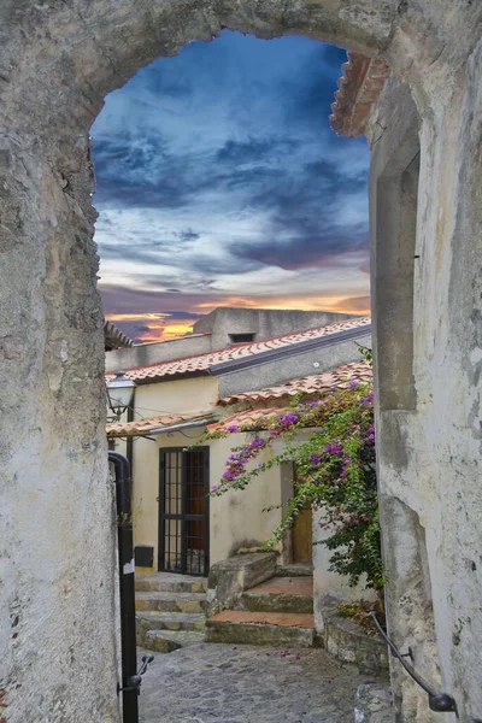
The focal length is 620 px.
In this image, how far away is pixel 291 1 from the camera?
8.36 ft

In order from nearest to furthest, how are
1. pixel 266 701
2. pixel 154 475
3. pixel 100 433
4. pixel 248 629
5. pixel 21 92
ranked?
pixel 21 92, pixel 100 433, pixel 266 701, pixel 248 629, pixel 154 475

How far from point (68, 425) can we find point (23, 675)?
89cm

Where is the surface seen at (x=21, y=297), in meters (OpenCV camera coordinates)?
(-0.79, -0.23, 2.22)

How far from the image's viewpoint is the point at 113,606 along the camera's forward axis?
2.81 m

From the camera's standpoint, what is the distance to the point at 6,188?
221cm

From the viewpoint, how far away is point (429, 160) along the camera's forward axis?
112 inches

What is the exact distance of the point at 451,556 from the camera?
2.64 metres

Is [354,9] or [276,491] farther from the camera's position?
[276,491]

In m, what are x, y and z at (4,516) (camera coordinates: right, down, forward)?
(-0.79, 0.52, 2.05)

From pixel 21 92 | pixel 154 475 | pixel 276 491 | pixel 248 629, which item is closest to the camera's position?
pixel 21 92

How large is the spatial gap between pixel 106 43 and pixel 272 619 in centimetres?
731

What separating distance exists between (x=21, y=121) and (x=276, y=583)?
8.16 metres

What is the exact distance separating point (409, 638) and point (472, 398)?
2260mm

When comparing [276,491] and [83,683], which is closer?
[83,683]

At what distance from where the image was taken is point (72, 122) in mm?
2545

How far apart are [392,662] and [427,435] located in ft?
6.15

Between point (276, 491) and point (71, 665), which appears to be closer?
point (71, 665)

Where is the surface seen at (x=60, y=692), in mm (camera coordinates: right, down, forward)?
(-668, 1227, 2283)

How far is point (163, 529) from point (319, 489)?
6915 mm

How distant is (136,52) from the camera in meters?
2.60

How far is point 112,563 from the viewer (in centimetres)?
283

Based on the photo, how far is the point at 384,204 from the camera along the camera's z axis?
432 centimetres
